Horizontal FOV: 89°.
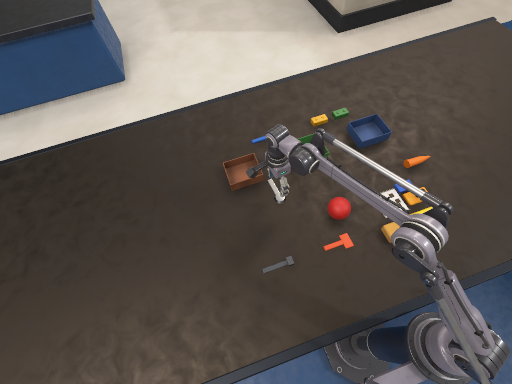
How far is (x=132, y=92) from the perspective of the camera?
2.66m

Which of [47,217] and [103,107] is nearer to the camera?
[47,217]

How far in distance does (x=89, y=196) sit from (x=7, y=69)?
228.4cm

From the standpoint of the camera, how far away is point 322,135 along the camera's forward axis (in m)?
0.61

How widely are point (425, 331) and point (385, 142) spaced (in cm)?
68.8

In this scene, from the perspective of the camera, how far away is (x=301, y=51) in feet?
9.12

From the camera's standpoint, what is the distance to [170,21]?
10.737 feet

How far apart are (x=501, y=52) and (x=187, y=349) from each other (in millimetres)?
1871

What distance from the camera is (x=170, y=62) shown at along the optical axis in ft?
9.38

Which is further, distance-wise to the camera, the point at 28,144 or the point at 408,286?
the point at 28,144

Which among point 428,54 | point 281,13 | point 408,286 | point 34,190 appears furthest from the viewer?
point 281,13

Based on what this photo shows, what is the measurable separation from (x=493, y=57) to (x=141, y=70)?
2928 mm

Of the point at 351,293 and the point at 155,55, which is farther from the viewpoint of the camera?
the point at 155,55

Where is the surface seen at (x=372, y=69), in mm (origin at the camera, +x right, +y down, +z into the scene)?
(572, -601, 1285)

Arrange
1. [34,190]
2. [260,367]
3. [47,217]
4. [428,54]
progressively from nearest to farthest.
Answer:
[260,367]
[47,217]
[34,190]
[428,54]

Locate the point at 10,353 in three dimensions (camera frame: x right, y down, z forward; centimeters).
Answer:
(-73.9, 48.6, 78.8)

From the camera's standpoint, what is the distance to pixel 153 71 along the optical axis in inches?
110.38

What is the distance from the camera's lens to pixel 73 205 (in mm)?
1029

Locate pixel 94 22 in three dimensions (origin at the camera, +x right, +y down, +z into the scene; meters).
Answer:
(-1.429, -1.499, 2.315)

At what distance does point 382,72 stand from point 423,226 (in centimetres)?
107.7

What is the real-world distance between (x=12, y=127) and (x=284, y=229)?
3.05m

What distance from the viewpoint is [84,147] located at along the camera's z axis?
1175mm

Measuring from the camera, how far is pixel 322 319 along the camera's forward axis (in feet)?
2.52
